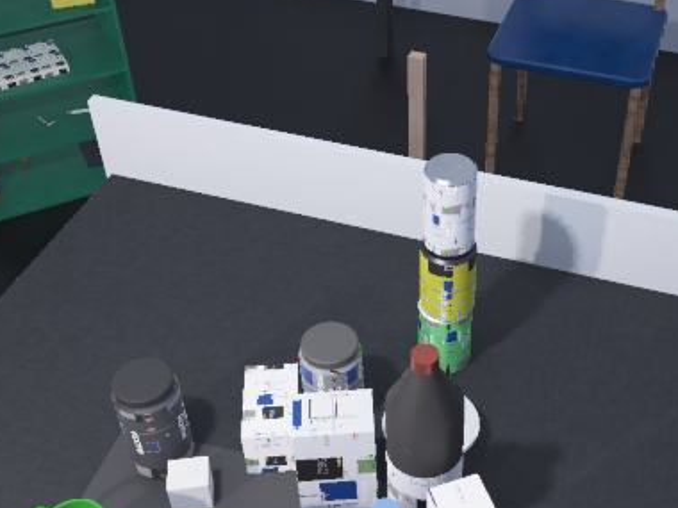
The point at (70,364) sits 152 cm from the camera.
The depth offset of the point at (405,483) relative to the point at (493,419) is -23 cm.
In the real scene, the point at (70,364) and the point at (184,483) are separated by 32 cm, point to point.
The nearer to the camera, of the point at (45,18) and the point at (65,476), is the point at (65,476).
